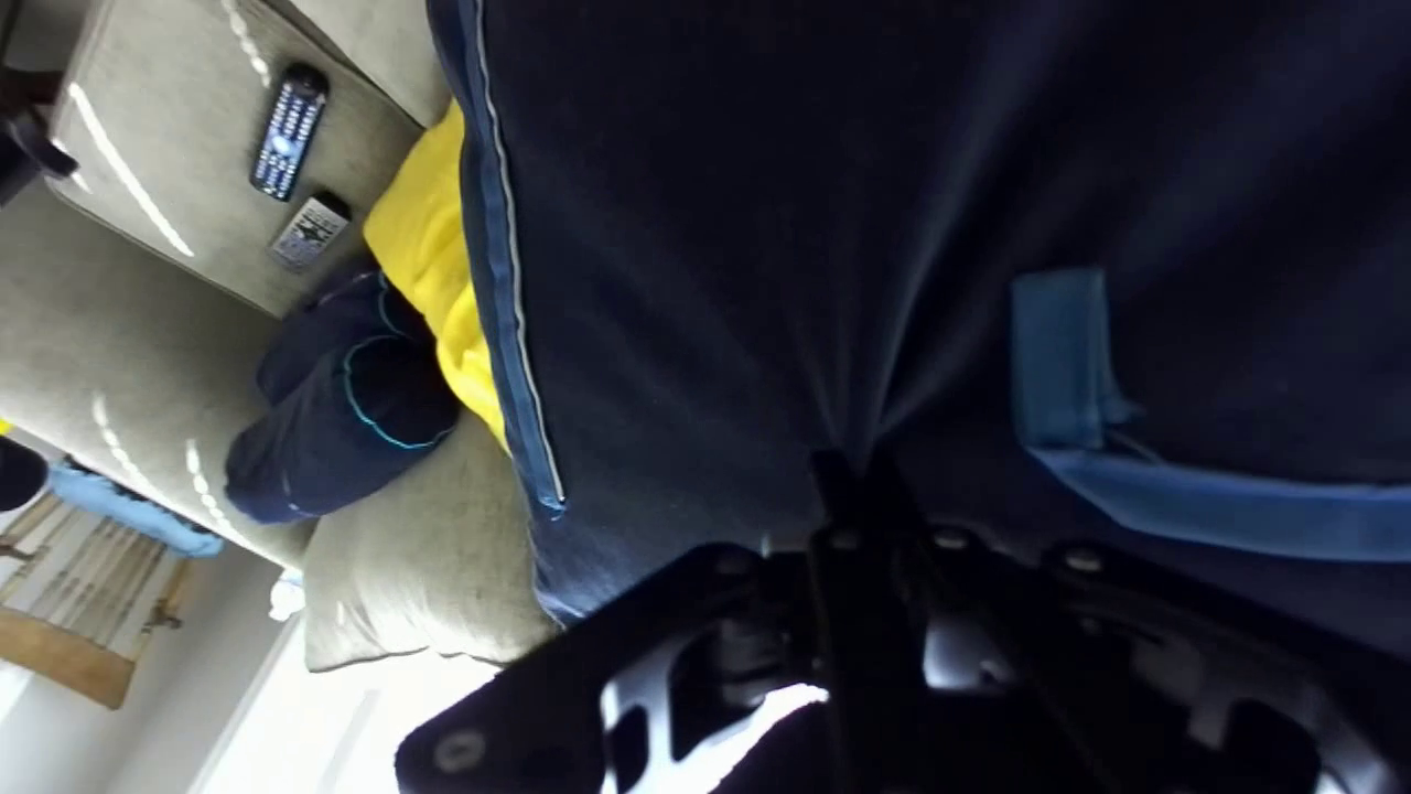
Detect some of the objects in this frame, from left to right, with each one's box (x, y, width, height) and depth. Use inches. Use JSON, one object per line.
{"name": "beige cushion", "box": [0, 185, 312, 383], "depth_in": 47.3}
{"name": "wooden drying rack", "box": [0, 494, 191, 216], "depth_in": 102.4}
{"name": "beige cushion", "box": [53, 0, 367, 315], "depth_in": 38.0}
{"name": "black remote control", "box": [250, 63, 78, 139], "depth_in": 35.5}
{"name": "white remote control", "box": [269, 191, 82, 81], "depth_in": 40.8}
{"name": "beige cushion", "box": [292, 0, 158, 127], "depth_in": 33.1}
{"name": "beige cushion", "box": [305, 412, 249, 260], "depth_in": 41.0}
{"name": "yellow cloth", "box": [364, 103, 143, 346], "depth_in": 34.6}

